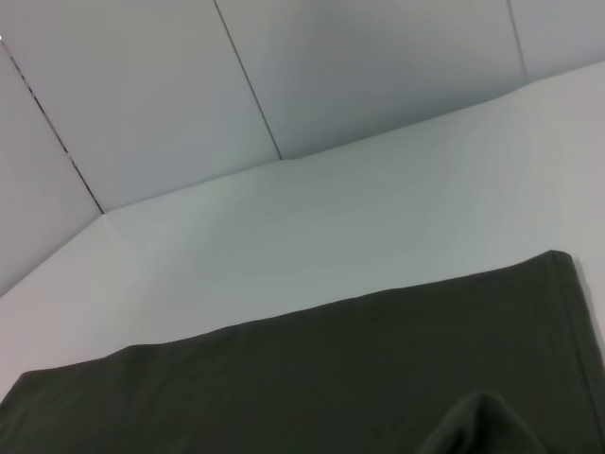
The estimated distance from the surface at (x=89, y=197) to the surface at (x=55, y=347) is 53.2 cm.
The range from the camera to the surface at (x=545, y=417) is 30.2 cm.
Of the two, the surface at (x=228, y=370) and the surface at (x=89, y=197), the farther is the surface at (x=89, y=197).
